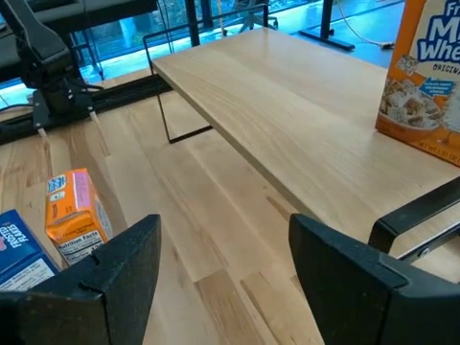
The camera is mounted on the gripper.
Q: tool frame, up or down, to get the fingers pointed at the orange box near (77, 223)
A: down
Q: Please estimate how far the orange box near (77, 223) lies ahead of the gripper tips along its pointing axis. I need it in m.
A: approx. 0.130 m
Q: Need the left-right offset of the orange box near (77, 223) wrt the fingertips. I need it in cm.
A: 11.2 cm to the left
